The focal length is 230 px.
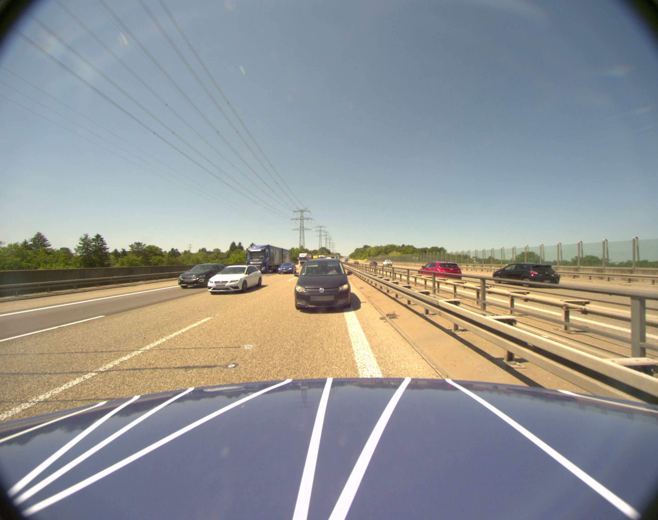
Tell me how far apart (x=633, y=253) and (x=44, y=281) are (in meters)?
40.9

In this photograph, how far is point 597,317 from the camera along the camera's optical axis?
4.14 meters

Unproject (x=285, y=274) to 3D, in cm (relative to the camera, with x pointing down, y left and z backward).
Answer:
(147, 546, -2814)

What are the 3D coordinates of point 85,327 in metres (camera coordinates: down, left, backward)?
(1.80, 6.74, -6.37)

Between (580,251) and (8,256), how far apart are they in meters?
135

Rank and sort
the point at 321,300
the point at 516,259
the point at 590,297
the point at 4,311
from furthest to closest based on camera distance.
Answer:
1. the point at 516,259
2. the point at 590,297
3. the point at 4,311
4. the point at 321,300

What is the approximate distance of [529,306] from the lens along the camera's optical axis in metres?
5.09

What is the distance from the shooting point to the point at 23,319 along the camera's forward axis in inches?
304

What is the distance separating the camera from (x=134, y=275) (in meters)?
19.7

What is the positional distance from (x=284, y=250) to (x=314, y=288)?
3606 centimetres

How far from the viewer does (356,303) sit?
884 centimetres

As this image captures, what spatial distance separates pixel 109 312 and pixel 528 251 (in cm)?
3775

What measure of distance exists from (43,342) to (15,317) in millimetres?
5478

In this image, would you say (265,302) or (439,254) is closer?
(265,302)

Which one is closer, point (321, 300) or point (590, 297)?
point (321, 300)

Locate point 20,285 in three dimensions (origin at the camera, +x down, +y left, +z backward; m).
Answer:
(1.26, 16.74, -12.51)

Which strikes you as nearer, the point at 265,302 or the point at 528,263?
the point at 265,302

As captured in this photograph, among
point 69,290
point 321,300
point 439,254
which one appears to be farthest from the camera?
point 439,254

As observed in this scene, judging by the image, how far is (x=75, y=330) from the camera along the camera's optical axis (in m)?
6.14

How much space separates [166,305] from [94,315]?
6.87ft

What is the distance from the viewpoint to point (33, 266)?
77254 mm

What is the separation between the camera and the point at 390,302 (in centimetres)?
838

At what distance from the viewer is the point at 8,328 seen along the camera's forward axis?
647 cm
